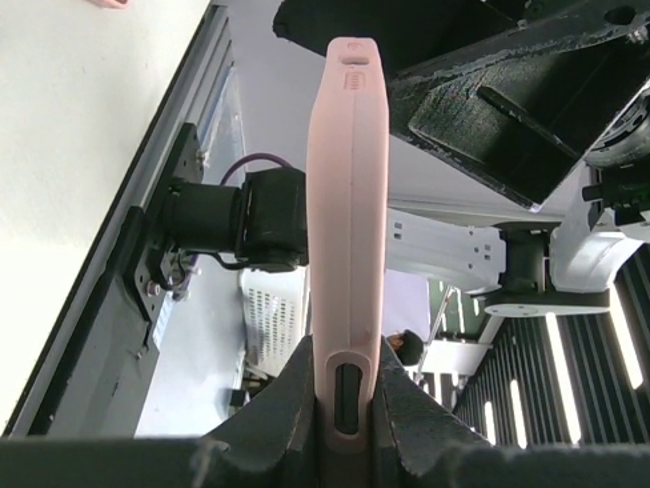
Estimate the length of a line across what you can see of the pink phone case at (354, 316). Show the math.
Physical size ≈ 1.2 cm
Edge pixels: (311, 315), (379, 317)
Apparent size = √((379 - 311)² + (317 - 315)²) = 68 px
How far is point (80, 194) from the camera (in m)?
0.325
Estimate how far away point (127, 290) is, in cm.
40.4
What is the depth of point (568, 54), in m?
0.164
